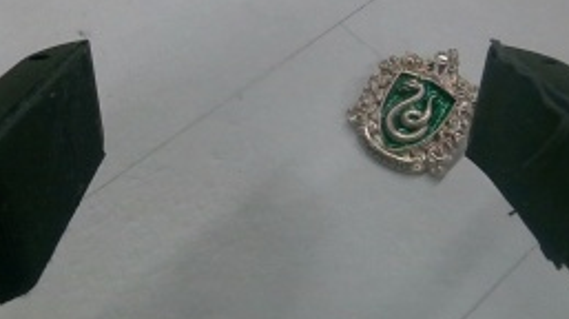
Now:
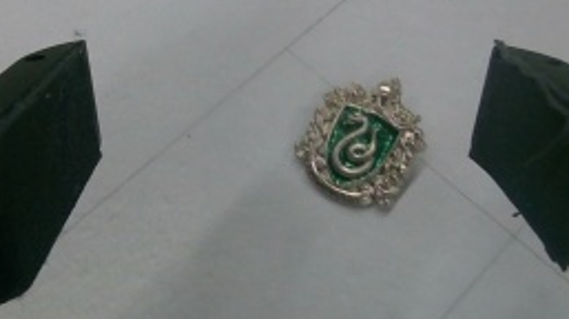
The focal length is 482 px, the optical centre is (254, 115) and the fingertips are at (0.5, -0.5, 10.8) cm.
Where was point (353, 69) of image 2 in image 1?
[406, 45]
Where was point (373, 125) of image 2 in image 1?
[428, 92]
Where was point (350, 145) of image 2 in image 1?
[405, 111]
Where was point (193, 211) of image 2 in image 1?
[242, 167]
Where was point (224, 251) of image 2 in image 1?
[272, 207]
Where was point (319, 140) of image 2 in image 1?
[373, 106]
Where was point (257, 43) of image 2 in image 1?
[312, 15]
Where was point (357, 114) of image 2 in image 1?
[413, 80]
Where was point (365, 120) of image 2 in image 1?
[421, 87]
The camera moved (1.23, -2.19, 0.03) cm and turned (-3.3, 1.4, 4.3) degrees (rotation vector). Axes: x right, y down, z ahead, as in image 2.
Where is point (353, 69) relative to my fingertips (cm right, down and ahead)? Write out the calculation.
In image 1: (406, 45)
Lens distortion: small
Corrected for the turn = (406, 45) rotated by (3.3, -1.4, -4.3) degrees = (388, 6)
Disparity in y = 6 − 69 = -63 px
Pixels from centre = 6 − 115 = -109 px
Depth = (focal length × move down − pixels from centre × move ahead) / disparity = (482 × (-2.19) − (-109) × 0.03) / (-63) = (-1055.58 − (-3.27)) / (-63) = -1052.31 / (-63) = 16.7 cm
Right of the camera = (x − centre x) × depth / focal length = (353 − 254) × 16.7 / 482 = 3.4 cm
Down from the camera = (y − centre y) × depth / focal length = (69 − 115) × 16.7 / 482 = -1.6 cm
Offset = (right, down, depth) − fingertips = (3.4, -1.6, 16.7) − (0.5, -0.5, 10.8) = (2.9, -1.1, 5.9) cm
Would closing now pinch that exact spot? no
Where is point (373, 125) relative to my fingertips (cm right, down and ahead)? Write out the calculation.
In image 1: (428, 92)
Lens distortion: small
Corrected for the turn = (428, 92) rotated by (3.3, -1.4, -4.3) degrees = (412, 52)
Disparity in y = 52 − 125 = -73 px
Pixels from centre = 52 − 115 = -63 px
Depth = (focal length × move down − pixels from centre × move ahead) / disparity = (482 × (-2.19) − (-63) × 0.03) / (-73) = (-1055.58 − (-1.89)) / (-73) = -1053.69 / (-73) = 14.4 cm
Right of the camera = (x − centre x) × depth / focal length = (373 − 254) × 14.4 / 482 = 3.6 cm
Down from the camera = (y − centre y) × depth / focal length = (125 − 115) × 14.4 / 482 = 0.3 cm
Offset = (right, down, depth) − fingertips = (3.6, 0.3, 14.4) − (0.5, -0.5, 10.8) = (3.1, 0.8, 3.6) cm
Would closing now pinch that exact spot? no
